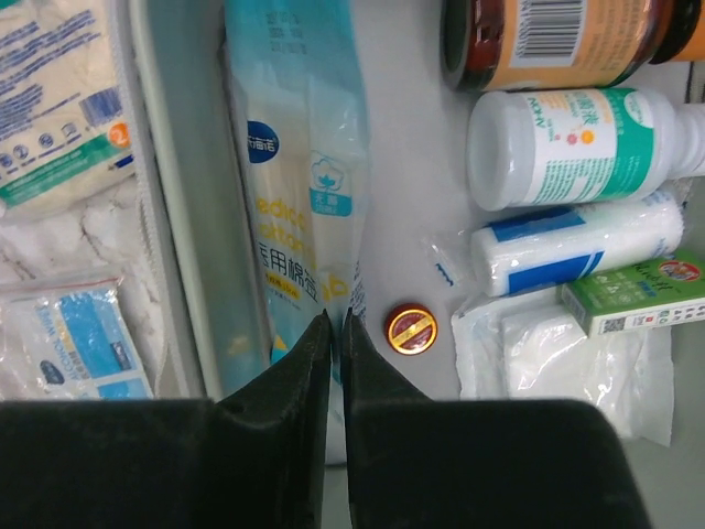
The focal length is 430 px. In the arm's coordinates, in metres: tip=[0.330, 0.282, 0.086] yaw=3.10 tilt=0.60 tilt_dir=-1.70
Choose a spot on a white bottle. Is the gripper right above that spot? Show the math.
White bottle: at (559, 146)
Where the gripper would land: (334, 274)
Error right in the image ≈ 0.080 m
Error up in the image ≈ 0.059 m
Image right, in the arm's axes = (cos(yaw), sin(yaw)) = (cos(3.10), sin(3.10)) = (-0.999, 0.042)
Image up, in the arm's axes = (-sin(yaw), cos(yaw)) = (-0.042, -0.999)
Move = error right × image right + error up × image up = 0.080 × (-0.999, 0.042) + 0.059 × (-0.042, -0.999) = (-0.082, -0.056) m
Target = tip + move = (0.330, 0.282) + (-0.082, -0.056) = (0.248, 0.226) m
Distance to move = √((-0.082)² + (-0.056)²) = 0.099 m
Lined up (within 0.02 m)? 0.099 ≥ 0.02, so no
